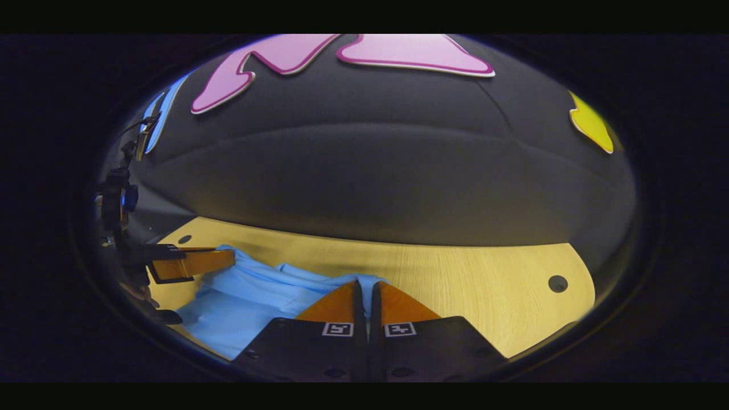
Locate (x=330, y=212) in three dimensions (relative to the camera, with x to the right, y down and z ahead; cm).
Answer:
(-5.4, -1.1, 27.1)

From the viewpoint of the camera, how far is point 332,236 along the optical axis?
0.329 metres

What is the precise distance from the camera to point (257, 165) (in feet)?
0.703

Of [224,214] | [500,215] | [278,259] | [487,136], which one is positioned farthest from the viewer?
[224,214]

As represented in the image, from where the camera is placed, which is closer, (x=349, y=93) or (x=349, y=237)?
(x=349, y=93)

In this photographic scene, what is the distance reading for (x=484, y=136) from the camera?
13.3cm

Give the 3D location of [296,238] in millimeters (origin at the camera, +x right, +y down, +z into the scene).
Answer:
(-146, 47, 347)

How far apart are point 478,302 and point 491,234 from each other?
142 mm

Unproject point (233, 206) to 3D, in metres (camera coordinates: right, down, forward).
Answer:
(-0.309, -0.032, 0.312)

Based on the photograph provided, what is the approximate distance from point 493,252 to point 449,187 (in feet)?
0.661

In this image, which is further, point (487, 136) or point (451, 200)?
point (451, 200)

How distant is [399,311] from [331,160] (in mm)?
192

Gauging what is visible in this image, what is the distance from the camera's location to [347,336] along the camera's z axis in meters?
0.060

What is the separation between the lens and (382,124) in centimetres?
15.4

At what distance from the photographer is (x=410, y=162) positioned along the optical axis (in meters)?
0.184

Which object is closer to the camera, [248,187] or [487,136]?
[487,136]

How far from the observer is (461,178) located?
185 mm

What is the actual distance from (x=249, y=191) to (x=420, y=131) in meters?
0.298

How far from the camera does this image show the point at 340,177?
0.217 meters

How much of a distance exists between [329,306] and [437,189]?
0.627ft

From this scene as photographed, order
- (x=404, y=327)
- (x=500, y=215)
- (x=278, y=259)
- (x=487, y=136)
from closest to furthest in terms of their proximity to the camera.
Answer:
(x=404, y=327) → (x=487, y=136) → (x=500, y=215) → (x=278, y=259)

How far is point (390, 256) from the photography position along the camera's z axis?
0.292 metres

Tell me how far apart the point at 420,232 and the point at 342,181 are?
155mm
